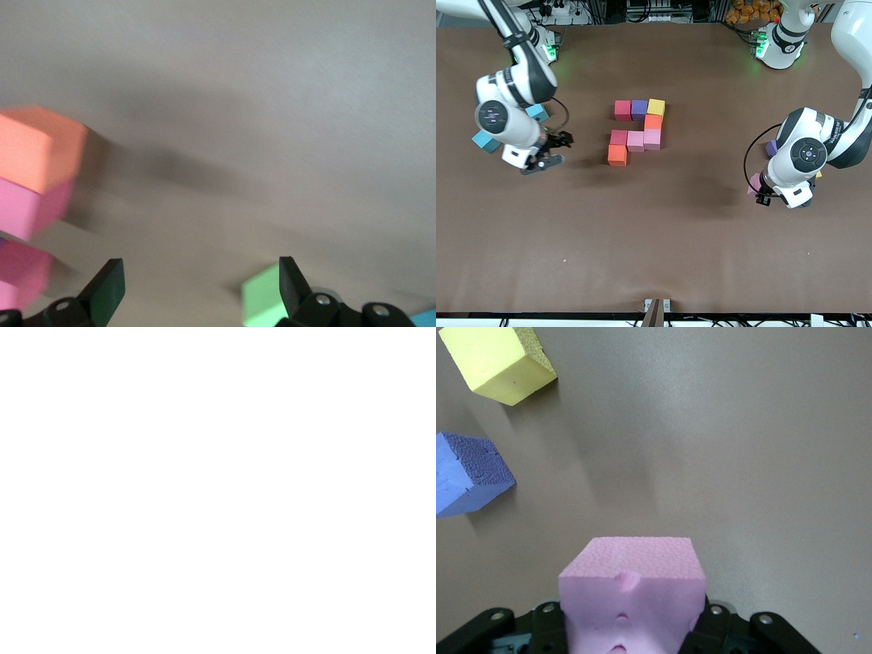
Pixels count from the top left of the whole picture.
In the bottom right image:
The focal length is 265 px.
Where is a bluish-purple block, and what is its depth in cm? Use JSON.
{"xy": [466, 473], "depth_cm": 24.0}
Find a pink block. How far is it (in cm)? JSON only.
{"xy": [632, 588], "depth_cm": 9.8}
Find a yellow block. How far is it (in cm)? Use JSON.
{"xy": [501, 357], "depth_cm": 22.8}
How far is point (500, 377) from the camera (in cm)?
23.5
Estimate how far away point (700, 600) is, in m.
0.098
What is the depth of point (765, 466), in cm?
27.4
